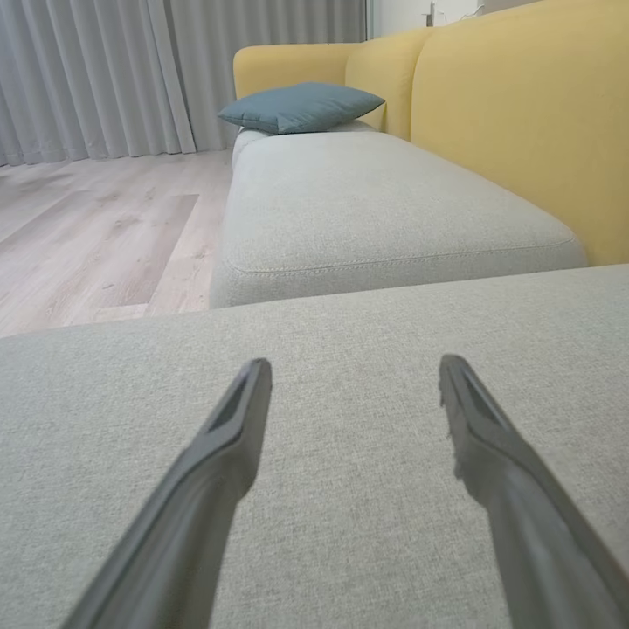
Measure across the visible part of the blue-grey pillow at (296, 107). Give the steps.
Physical span: about 65.3 cm
Endpoints: (219, 113), (384, 102)
Apparent span = sqrt((384 - 219)^2 + (113 - 102)^2) = 165 px
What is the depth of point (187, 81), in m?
3.106
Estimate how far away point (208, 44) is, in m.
3.014
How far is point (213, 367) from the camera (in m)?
0.302
